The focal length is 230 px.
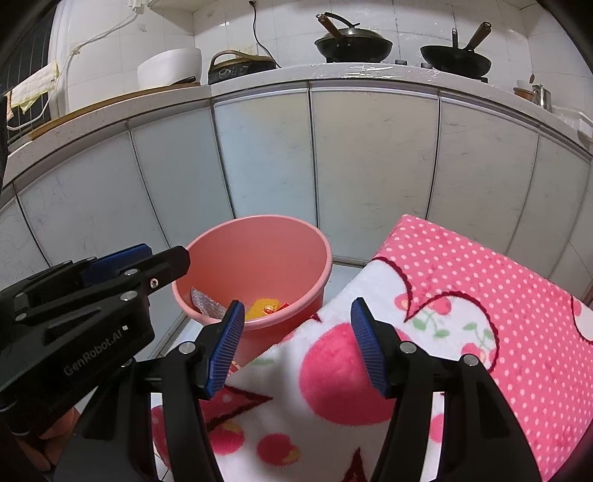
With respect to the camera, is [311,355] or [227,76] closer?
[311,355]

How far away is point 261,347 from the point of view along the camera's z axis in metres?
0.25

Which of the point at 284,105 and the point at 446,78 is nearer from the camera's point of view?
the point at 446,78

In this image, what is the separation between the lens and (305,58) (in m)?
0.93

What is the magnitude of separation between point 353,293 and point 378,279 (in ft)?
0.12

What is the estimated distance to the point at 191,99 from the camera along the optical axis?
589mm

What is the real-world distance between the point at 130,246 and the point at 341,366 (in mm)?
621

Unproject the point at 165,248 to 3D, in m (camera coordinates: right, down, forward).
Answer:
(-0.427, 0.011, 0.650)

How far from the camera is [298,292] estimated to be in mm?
430

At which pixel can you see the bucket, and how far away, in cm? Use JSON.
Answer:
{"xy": [256, 256], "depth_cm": 41.5}

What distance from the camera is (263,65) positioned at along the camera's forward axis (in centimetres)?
67.7

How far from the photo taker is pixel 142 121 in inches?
18.21

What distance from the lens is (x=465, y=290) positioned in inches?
8.69

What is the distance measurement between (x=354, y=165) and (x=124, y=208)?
0.70 m

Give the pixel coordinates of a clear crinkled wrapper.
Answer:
(206, 301)

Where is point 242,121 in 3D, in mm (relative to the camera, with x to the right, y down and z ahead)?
(-195, -444, 716)

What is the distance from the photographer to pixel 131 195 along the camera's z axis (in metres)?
0.50

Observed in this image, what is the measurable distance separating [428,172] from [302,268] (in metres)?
0.53

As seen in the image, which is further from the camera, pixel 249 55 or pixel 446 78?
pixel 249 55
